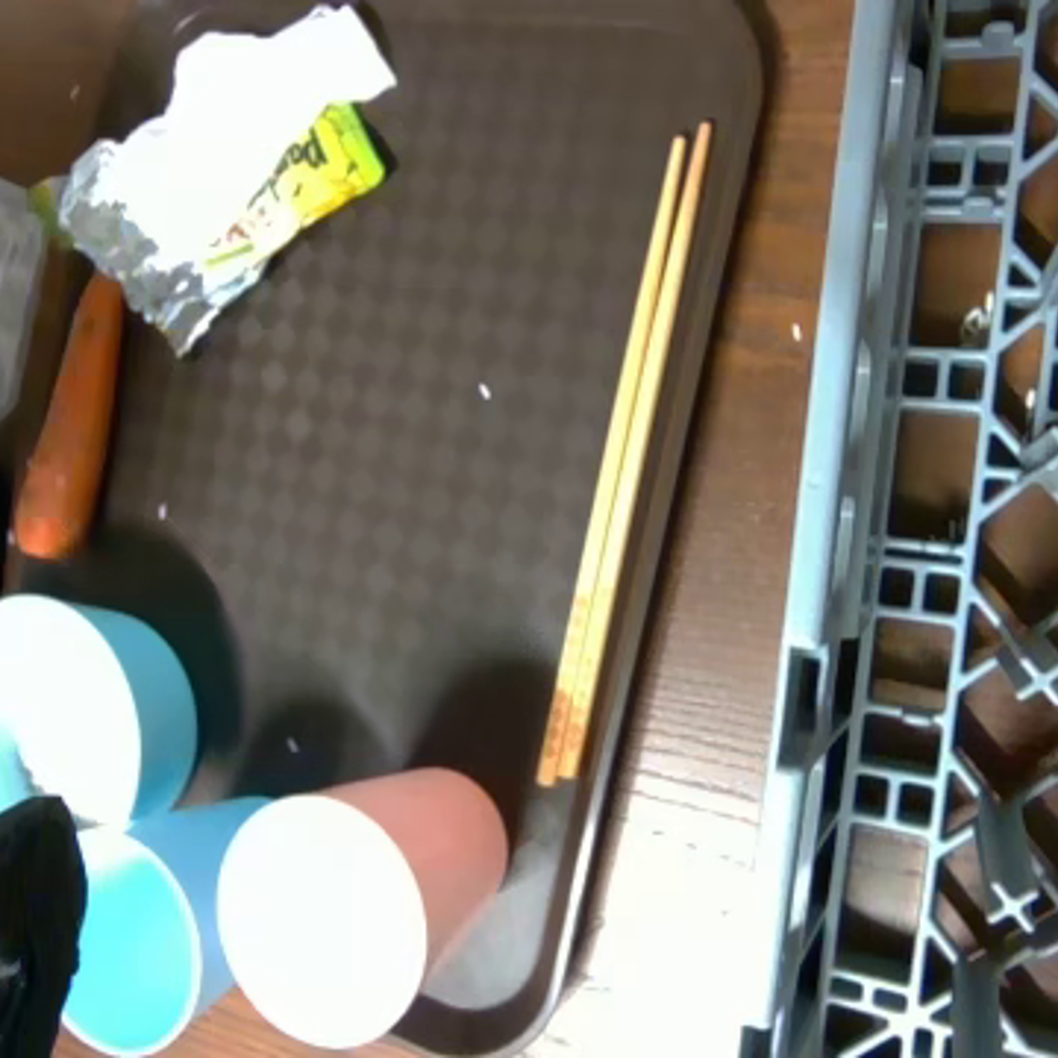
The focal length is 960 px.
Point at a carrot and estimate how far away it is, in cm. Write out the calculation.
Location: (72, 445)
Endpoints: (42, 556), (118, 287)
Span in the image = √((118 - 42)² + (556 - 287)²) = 280 px
Actual span ≈ 12.4 cm
Distance = focal length × actual span / span in the image = 960 × 12.4 / 280 = 42.5 cm
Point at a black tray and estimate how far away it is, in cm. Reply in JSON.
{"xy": [360, 454], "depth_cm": 38.9}
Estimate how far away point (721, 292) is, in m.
0.34
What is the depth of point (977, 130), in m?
0.30
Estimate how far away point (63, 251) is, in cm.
44.9
